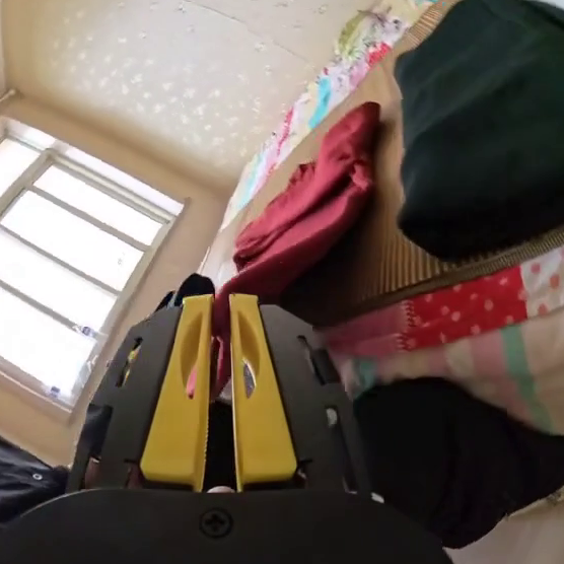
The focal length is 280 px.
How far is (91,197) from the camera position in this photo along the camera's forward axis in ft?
7.10

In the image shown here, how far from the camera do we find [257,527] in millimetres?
41

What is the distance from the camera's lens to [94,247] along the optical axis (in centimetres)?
204.4

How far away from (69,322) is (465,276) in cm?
236.9

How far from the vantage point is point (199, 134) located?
6.737ft

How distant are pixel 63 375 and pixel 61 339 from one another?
0.29 meters

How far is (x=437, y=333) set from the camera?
0.27 m

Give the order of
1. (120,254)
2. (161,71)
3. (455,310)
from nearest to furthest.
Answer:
(455,310)
(161,71)
(120,254)

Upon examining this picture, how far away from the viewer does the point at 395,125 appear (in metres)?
0.53

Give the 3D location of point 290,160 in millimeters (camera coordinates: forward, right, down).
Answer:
(1122, 50, -494)

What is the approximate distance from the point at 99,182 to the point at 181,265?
1.20 meters

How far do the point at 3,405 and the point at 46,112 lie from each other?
2702mm

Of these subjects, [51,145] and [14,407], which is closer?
[14,407]

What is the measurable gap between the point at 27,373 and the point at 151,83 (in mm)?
2392

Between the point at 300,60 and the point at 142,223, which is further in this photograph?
the point at 142,223

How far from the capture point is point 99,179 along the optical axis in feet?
7.21

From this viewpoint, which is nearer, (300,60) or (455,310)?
(455,310)

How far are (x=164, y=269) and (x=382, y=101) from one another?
6.275 ft

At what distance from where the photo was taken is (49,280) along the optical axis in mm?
1763

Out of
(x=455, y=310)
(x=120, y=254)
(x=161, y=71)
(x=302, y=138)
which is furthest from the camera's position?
(x=120, y=254)

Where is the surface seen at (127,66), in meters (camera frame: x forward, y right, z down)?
(1.549, -1.032, -1.640)

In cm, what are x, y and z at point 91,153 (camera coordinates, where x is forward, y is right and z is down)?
(200.7, -162.3, -119.6)

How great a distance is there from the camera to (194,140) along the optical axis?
2116mm
